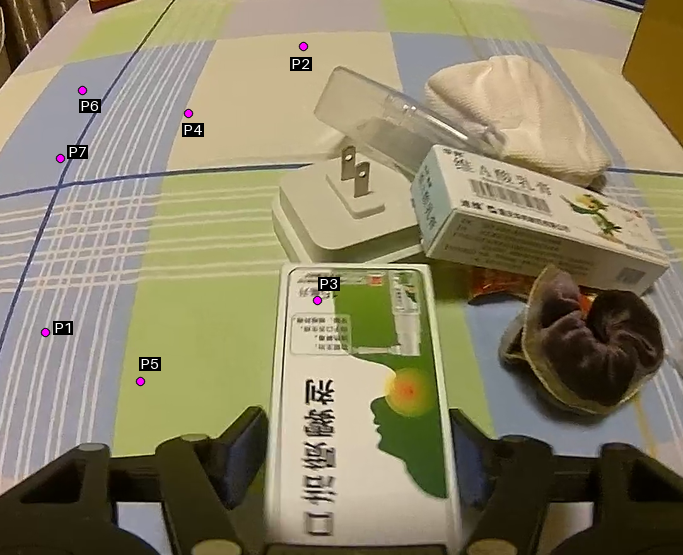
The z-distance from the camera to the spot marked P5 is one hundred seventy-eight millimetres.
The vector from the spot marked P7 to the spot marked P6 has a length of eighty-eight millimetres.
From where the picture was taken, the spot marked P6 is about three hundred fourteen millimetres away.
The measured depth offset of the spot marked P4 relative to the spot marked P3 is one hundred twenty-nine millimetres.
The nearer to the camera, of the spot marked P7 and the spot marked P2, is the spot marked P7.
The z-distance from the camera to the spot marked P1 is one hundred ninety millimetres.
